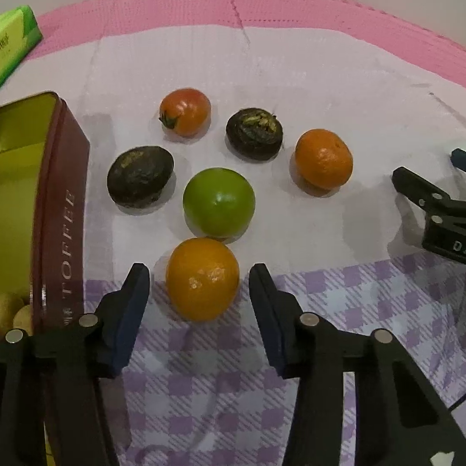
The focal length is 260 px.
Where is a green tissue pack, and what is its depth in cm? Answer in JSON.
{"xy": [5, 43], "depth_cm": 19.7}
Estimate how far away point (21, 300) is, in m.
0.124
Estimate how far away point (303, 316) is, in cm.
7.7
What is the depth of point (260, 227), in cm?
14.8
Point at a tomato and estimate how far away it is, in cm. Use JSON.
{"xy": [184, 109], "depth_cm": 15.3}
